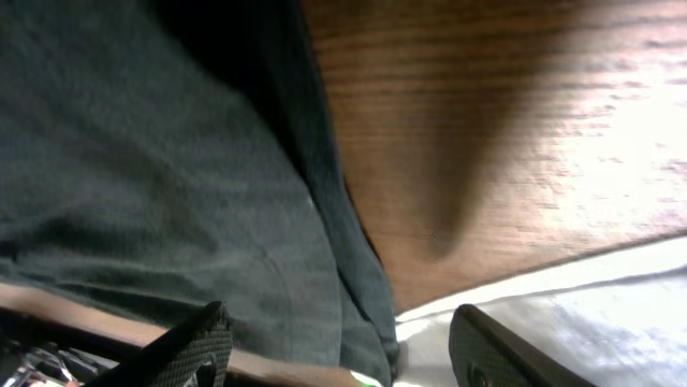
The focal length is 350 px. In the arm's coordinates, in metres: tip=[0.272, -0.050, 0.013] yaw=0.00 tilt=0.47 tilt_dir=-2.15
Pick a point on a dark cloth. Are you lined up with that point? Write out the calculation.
Dark cloth: at (175, 204)
Spot straight below the gripper: (358, 255)
Gap right in the image ≈ -0.061 m
Gap up in the image ≈ 0.007 m
Image right, in the arm's axes = (cos(yaw), sin(yaw)) = (cos(0.00), sin(0.00)) = (1.000, 0.000)
Image up, in the arm's axes = (-sin(yaw), cos(yaw)) = (0.000, 1.000)
Move = gap right × image right + gap up × image up = -0.061 × (1.000, 0.000) + 0.007 × (0.000, 1.000) = (-0.061, 0.007) m
New position = tip + move = (0.272, -0.050) + (-0.061, 0.007) = (0.211, -0.043) m
Distance to move = √((-0.061)² + 0.007²) = 0.061 m
Lined up (within 0.02 m)? 0.061 ≥ 0.02, so no
